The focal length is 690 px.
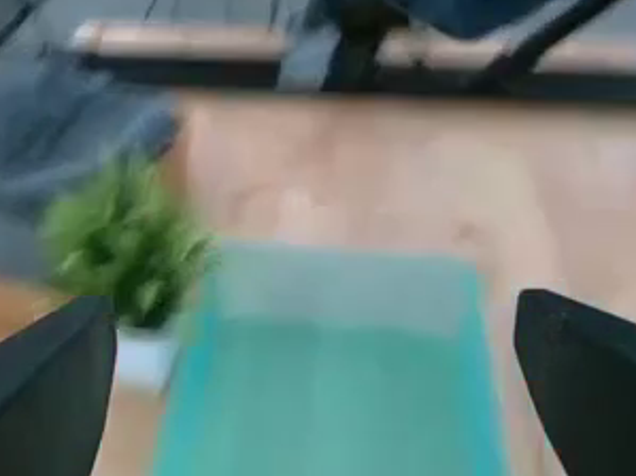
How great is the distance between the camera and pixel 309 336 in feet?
1.702

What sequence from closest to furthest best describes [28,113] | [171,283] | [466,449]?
[171,283] → [466,449] → [28,113]

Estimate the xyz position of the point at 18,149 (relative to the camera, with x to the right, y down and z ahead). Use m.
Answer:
(-0.231, -0.068, 0.506)

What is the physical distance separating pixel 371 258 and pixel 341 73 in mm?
351

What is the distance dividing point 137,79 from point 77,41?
13.7cm

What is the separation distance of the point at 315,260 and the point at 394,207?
167 mm

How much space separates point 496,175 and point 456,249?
4.78 inches

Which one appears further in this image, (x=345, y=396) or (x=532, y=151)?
(x=532, y=151)

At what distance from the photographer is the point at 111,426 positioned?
453 millimetres

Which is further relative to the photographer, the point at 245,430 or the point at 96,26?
the point at 96,26

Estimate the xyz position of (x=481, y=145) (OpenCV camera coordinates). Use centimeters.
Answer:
(16.5, -9.5, 71.9)

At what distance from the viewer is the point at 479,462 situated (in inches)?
17.17

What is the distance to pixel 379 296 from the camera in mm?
510

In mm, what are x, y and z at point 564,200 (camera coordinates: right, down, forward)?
(223, -35, 654)

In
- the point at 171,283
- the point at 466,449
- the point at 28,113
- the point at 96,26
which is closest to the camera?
the point at 171,283

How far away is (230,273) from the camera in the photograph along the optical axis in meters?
0.505

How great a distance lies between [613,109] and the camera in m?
0.780

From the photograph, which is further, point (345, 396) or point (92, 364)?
point (345, 396)

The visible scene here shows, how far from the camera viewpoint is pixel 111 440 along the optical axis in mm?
445

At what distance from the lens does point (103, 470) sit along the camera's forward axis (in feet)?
1.408

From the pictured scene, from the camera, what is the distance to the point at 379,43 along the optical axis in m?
0.775

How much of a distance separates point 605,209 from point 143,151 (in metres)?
0.412

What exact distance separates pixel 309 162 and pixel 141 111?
0.208 meters
